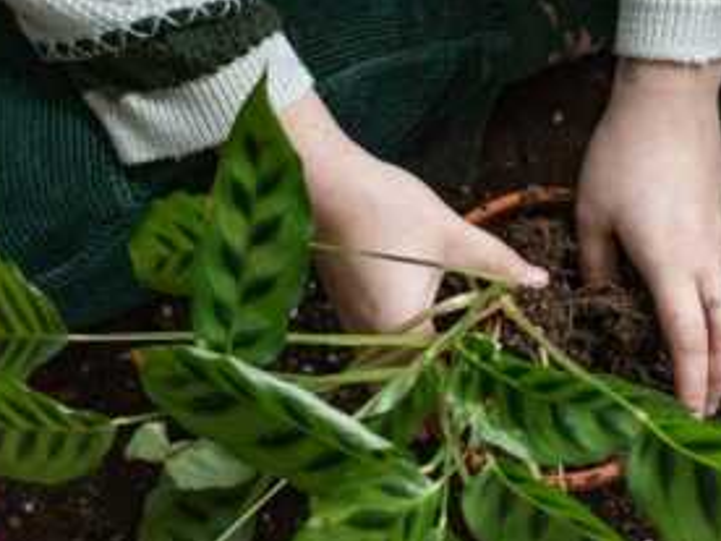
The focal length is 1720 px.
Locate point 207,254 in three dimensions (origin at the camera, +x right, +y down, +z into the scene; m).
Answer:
(-0.07, -0.01, 0.83)

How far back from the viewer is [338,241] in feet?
3.60

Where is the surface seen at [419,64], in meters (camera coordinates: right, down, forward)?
(0.04, -0.15, 1.24)

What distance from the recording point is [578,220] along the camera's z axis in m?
1.15

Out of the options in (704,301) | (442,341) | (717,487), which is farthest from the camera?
(704,301)

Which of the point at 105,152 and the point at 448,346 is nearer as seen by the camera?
the point at 448,346

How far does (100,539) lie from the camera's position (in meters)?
1.38

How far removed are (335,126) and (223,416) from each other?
36cm

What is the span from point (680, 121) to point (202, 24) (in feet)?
1.05

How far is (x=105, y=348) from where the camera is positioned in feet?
4.65

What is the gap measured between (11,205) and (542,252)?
362 mm

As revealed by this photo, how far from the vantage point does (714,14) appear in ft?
3.60

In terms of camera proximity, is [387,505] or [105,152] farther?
[105,152]

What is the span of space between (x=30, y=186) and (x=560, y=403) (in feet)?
1.59

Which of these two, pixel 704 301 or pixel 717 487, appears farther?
pixel 704 301

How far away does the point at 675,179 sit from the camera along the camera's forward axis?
1.11 m

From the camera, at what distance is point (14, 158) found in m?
1.17

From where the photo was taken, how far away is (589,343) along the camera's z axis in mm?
1146

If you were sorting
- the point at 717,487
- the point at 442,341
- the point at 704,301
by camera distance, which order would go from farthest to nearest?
the point at 704,301, the point at 442,341, the point at 717,487

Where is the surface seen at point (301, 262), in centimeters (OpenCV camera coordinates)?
(-3, 0, 84)

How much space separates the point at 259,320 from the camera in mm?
850

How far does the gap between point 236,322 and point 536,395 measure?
15 cm

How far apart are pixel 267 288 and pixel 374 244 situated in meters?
0.24
